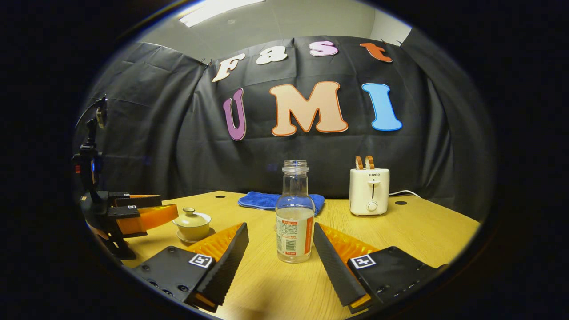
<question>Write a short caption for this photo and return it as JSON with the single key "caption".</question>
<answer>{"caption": "Gripper jaws on either side of a clear bottle on a wooden table, with colorful letters on a black curtain behind"}</answer>
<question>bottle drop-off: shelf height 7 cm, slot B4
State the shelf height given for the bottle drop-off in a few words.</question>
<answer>7 cm</answer>
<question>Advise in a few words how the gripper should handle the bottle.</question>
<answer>Grip its sides gently, keeping it upright.</answer>
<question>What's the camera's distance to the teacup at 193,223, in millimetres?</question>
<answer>218 mm.</answer>
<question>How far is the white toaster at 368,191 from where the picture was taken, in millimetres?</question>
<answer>355 mm.</answer>
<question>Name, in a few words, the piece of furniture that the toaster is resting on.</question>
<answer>A wooden table.</answer>
